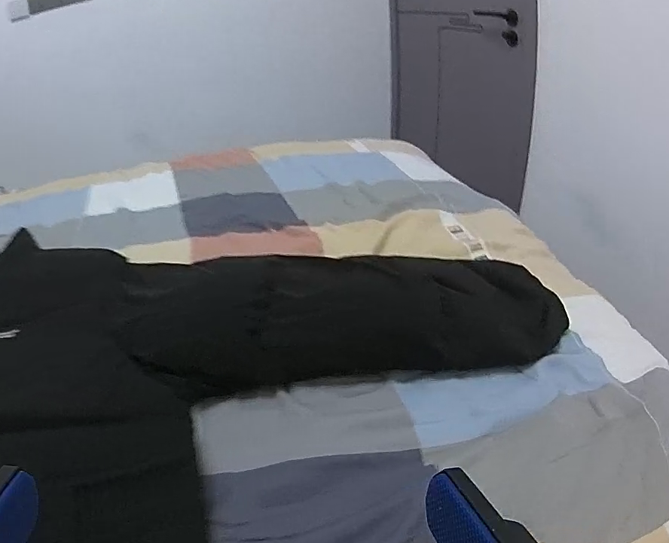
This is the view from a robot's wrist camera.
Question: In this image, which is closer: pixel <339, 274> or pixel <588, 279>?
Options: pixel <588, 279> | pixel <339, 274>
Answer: pixel <339, 274>

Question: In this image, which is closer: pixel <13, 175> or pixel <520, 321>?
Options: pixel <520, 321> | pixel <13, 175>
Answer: pixel <520, 321>

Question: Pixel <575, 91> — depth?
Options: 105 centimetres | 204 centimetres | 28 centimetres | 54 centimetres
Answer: 105 centimetres

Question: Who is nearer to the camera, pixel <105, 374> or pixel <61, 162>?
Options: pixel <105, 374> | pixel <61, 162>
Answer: pixel <105, 374>

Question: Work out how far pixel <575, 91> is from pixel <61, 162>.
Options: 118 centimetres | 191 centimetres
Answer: 191 centimetres

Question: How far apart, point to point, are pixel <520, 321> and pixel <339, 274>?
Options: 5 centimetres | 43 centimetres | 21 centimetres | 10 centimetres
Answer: 21 centimetres

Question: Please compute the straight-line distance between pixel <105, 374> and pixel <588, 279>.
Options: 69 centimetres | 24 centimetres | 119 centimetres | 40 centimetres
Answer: 119 centimetres

